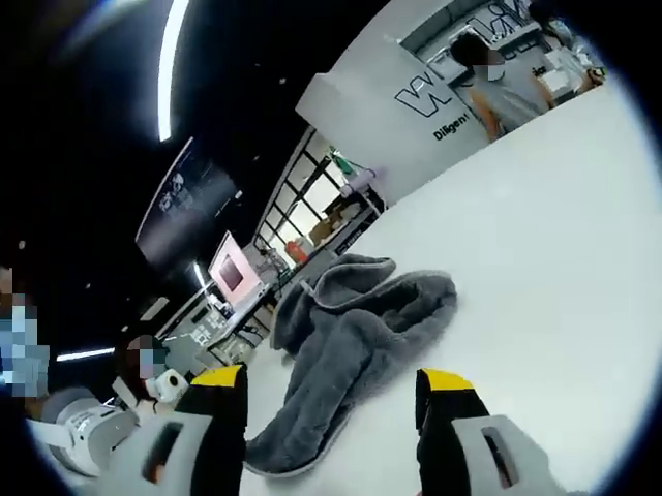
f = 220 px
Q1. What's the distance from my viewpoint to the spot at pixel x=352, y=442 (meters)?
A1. 0.146 m

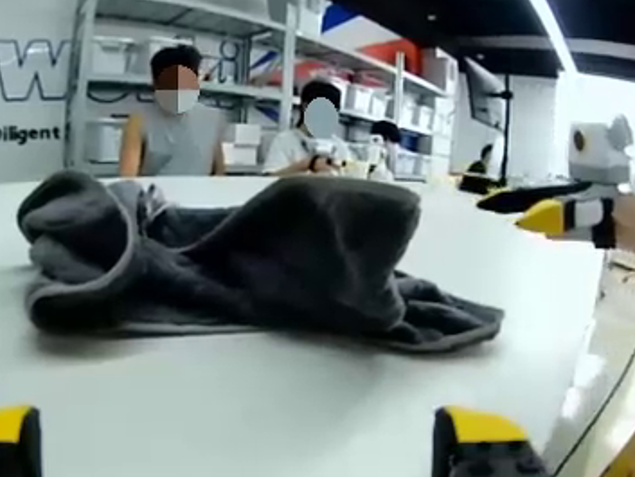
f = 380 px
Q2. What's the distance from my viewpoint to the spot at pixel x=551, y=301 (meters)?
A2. 0.397 m

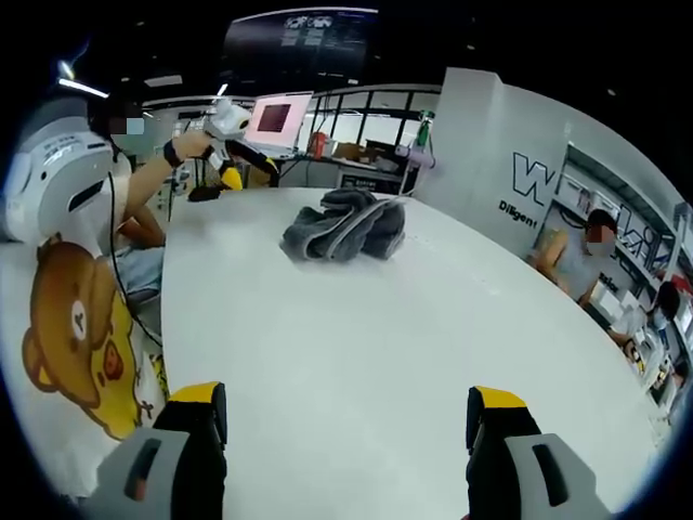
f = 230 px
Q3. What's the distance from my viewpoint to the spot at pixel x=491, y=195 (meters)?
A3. 2.023 m

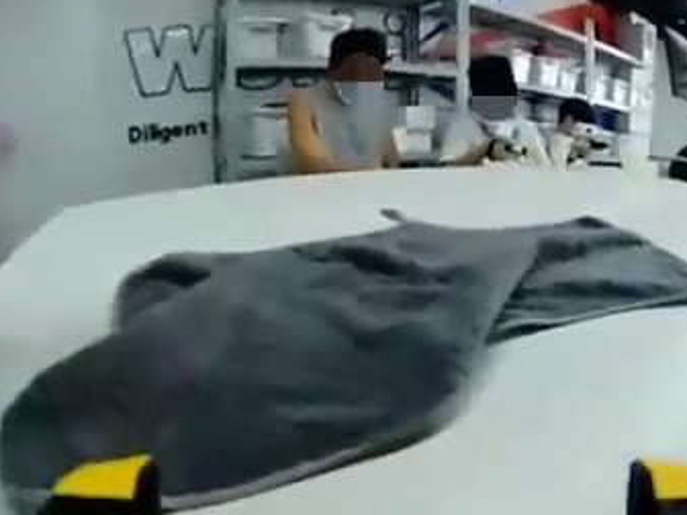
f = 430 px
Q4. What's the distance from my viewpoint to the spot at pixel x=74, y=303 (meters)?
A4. 0.405 m

